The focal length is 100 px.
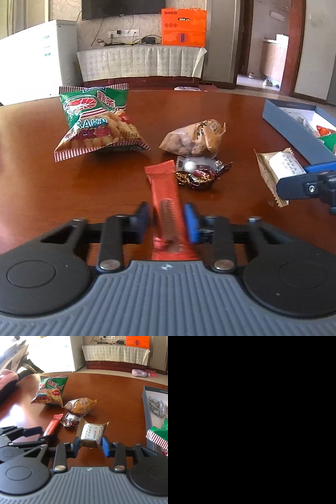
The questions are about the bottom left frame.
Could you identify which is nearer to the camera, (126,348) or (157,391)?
(157,391)

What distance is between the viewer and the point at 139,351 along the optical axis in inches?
46.75

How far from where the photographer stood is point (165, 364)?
52.46 inches

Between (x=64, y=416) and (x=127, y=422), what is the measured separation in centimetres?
17.1

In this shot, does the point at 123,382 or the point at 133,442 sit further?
the point at 123,382

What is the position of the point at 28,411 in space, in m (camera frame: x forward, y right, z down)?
(0.326, -0.202, -0.026)

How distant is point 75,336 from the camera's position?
1424mm

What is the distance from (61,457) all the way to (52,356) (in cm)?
223.4

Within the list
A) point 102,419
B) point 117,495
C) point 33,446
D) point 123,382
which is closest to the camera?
point 117,495

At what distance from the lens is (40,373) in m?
1.334

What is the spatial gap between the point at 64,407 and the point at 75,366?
179.8 cm

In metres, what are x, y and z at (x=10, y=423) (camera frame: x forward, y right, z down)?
(0.296, -0.264, 0.018)

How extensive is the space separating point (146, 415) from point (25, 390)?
57.5cm

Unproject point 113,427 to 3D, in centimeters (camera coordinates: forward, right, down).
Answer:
(23.2, 6.9, 1.8)

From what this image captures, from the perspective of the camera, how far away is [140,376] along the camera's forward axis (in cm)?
141.8

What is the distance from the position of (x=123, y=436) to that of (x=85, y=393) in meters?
0.208

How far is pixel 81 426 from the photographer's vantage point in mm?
157

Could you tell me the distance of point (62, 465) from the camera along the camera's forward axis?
0.063m

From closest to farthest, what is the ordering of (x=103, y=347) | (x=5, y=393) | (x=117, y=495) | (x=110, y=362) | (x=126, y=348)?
(x=117, y=495) < (x=5, y=393) < (x=126, y=348) < (x=103, y=347) < (x=110, y=362)

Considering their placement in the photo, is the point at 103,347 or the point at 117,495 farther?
the point at 103,347

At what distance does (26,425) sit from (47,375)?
0.448 m

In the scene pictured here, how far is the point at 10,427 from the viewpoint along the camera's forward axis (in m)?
0.193

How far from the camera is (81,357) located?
6.153 ft
